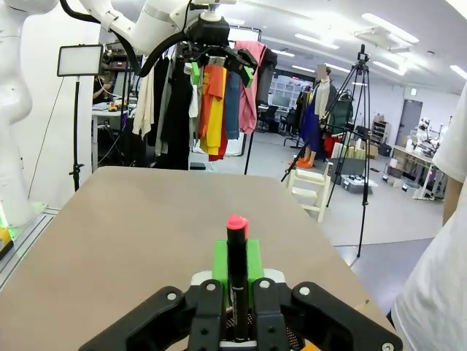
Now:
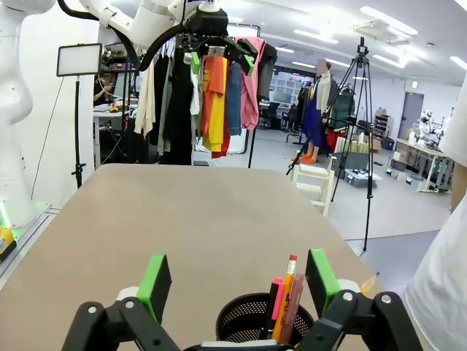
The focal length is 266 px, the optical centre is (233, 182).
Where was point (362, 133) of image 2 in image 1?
[359, 139]
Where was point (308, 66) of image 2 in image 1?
[308, 71]
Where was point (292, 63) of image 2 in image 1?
[292, 66]
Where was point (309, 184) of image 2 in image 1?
[305, 189]
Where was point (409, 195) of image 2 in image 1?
[405, 202]
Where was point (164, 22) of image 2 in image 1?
[165, 28]
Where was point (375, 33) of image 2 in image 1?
[376, 40]
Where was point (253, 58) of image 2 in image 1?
[253, 70]
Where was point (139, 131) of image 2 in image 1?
[136, 132]
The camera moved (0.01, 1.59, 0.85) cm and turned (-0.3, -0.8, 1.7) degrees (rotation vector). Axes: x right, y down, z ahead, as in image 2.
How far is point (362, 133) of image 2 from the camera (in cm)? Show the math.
Same point in image 1: (359, 139)
Lens distortion: too large to triangulate
Depth ≈ 442.7 cm
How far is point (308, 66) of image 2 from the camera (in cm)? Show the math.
Same point in image 1: (308, 71)
Lens distortion: too large to triangulate
Depth ≈ 538.3 cm
